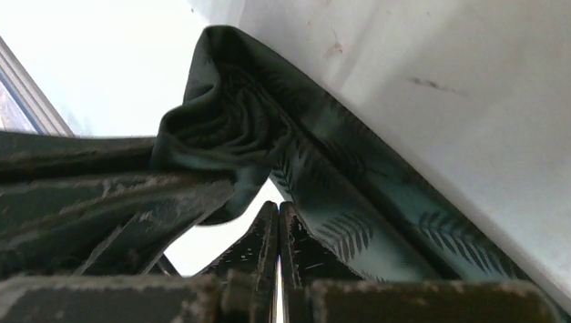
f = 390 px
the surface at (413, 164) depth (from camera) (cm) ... 12.2
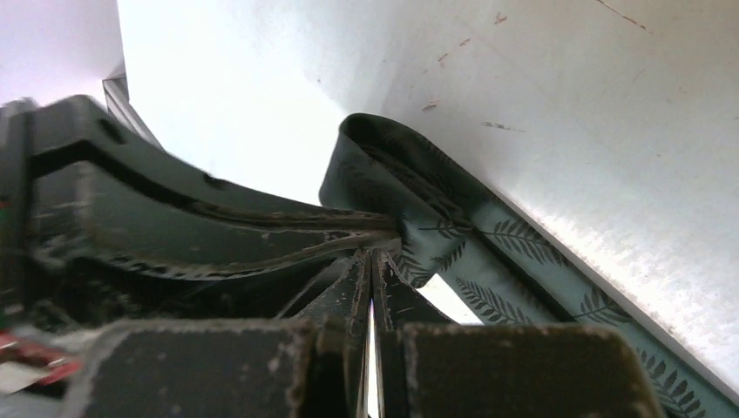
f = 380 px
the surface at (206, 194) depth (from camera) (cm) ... 11.1
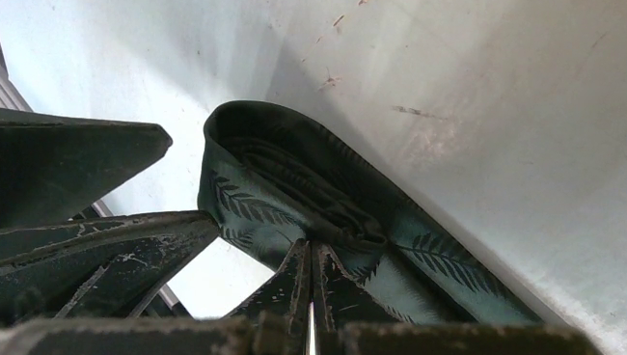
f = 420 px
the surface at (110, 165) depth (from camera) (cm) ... 17.6
